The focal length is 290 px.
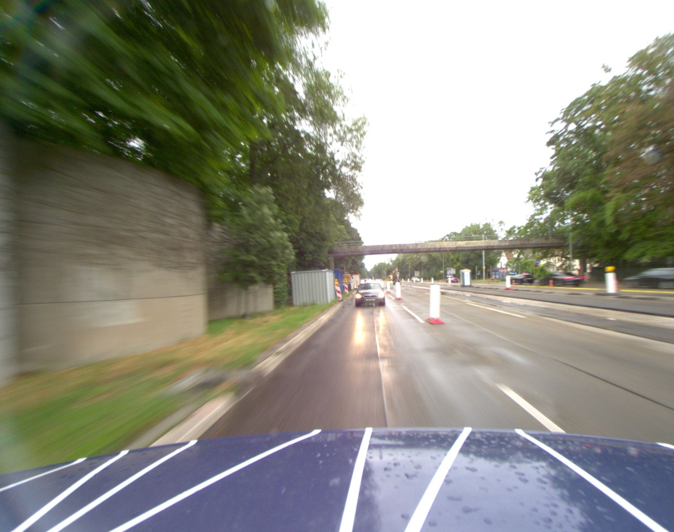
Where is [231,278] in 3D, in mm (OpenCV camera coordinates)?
(-3852, 502, 11531)

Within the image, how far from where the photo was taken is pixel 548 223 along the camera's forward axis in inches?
1620

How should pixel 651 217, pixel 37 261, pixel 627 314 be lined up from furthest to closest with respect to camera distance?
pixel 651 217, pixel 627 314, pixel 37 261

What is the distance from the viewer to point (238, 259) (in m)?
11.7

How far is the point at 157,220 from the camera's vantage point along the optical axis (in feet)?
24.5

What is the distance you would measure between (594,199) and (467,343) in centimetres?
3144

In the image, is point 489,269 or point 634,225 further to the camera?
point 489,269

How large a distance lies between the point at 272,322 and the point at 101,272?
6.56 meters

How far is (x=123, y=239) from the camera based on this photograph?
6.84 m

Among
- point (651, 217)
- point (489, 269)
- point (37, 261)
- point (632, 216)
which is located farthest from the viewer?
point (489, 269)

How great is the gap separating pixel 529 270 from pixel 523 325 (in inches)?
2946

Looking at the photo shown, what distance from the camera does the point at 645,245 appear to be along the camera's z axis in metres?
23.9

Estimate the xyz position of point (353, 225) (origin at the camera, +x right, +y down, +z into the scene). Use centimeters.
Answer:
(420, -915, 6706)

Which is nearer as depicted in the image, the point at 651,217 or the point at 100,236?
the point at 100,236

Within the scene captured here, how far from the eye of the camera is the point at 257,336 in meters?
8.52

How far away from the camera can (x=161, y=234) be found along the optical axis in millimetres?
7513

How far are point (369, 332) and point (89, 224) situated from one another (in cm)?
769

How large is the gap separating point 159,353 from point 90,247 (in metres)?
2.65

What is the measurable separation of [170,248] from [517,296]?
2126 centimetres

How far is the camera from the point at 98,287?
649 cm

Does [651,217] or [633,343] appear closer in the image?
[633,343]

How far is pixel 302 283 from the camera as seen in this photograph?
686 inches

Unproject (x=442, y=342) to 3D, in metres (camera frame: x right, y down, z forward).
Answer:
(2.93, 2.12, 7.69)
